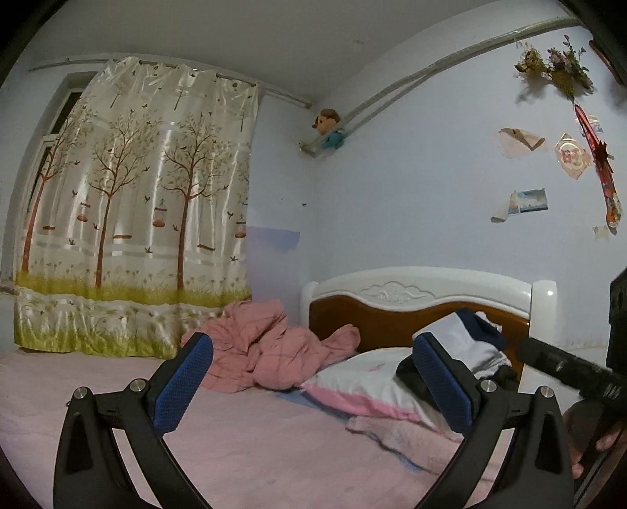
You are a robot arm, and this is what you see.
Find the pink bed sheet and give the pixel. x=234, y=431
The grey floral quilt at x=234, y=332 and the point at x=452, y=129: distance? I don't see any grey floral quilt in this image.
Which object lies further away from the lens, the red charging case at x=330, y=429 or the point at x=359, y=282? I don't see any red charging case in this image.
Compare the point at x=451, y=324 with the point at x=376, y=362: which one is closer to the camera? the point at x=451, y=324
How far does the camera sit from the tree-print curtain at x=136, y=204? approx. 40.4 inches
Relative to the camera, is the point at x=283, y=78 nearer than the point at x=418, y=207? no
